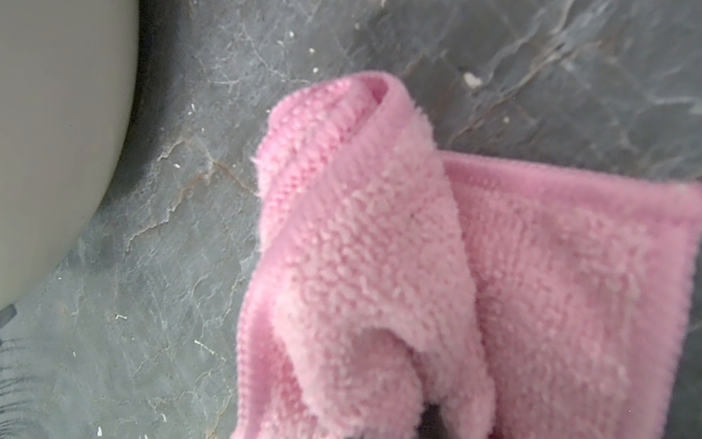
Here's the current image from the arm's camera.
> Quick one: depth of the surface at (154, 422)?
Around 24.6 cm.
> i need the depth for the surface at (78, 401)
Around 32.9 cm.
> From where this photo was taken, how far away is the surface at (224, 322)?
Around 17.8 cm.
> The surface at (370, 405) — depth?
Around 7.8 cm.
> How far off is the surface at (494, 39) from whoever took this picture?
Around 8.4 cm.
